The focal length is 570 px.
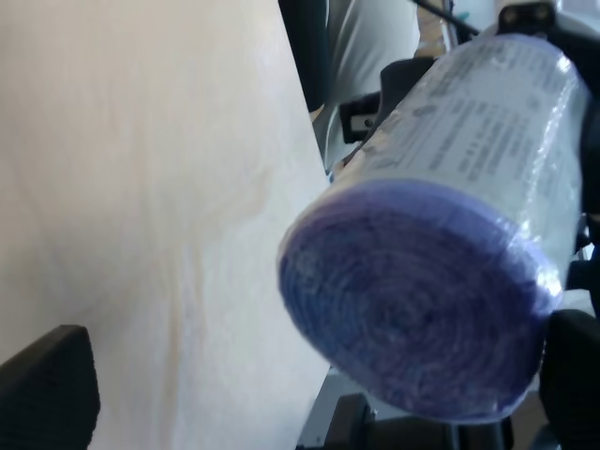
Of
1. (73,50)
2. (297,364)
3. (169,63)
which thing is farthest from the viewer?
(297,364)

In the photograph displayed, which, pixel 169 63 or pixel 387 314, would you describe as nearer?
pixel 387 314

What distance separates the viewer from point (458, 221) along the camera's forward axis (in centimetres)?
10.8

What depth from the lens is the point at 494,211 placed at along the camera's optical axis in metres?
0.110

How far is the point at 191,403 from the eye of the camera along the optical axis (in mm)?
413

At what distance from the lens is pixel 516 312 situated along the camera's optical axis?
111 millimetres

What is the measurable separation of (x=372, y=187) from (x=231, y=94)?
18.78 inches

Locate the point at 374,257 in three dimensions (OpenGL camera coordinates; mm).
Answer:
(15, -7, -120)

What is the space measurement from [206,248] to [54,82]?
0.589ft

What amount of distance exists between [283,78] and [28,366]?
66.5cm

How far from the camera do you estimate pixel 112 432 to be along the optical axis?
33.5 cm

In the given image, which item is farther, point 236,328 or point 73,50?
point 236,328

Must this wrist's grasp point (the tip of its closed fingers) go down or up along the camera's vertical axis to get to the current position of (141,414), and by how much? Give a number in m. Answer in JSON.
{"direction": "down", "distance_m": 0.090}

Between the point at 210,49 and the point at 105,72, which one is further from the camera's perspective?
the point at 210,49

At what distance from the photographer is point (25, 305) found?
0.294 m

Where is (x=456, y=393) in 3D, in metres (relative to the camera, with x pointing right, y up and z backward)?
(0.034, -0.037, -0.128)

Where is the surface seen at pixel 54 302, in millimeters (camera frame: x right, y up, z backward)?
(-134, -41, -312)

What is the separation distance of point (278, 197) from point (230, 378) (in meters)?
0.233

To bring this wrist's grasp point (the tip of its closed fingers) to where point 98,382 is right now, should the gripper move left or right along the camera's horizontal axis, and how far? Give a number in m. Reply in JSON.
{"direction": "left", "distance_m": 0.045}

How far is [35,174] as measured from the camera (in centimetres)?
31.5

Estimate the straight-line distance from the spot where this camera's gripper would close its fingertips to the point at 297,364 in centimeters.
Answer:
50.2

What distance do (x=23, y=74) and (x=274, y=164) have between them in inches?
13.65

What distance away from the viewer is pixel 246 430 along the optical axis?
0.480 metres

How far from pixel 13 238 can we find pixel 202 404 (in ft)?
0.649

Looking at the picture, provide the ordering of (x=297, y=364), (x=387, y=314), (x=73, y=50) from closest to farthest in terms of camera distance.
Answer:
(x=387, y=314) < (x=73, y=50) < (x=297, y=364)

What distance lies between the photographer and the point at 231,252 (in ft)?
1.671

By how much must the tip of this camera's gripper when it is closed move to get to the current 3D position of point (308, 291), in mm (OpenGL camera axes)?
(-2, 13, -12)
